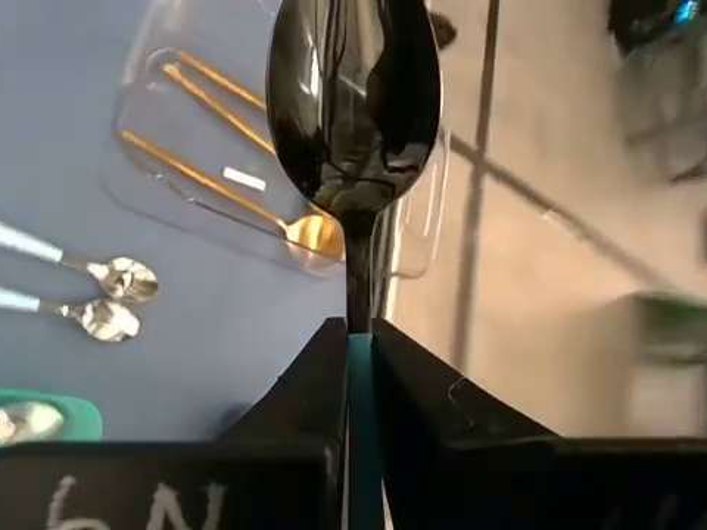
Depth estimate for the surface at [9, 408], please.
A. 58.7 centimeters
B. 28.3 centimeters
B

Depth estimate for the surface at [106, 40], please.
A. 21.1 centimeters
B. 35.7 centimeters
B

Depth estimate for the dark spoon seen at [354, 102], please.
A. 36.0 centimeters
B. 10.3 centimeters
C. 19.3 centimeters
B

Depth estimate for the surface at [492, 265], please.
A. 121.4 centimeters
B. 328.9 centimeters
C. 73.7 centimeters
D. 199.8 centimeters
D

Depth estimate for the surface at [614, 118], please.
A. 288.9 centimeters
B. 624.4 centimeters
A

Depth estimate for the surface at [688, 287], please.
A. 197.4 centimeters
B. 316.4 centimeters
B

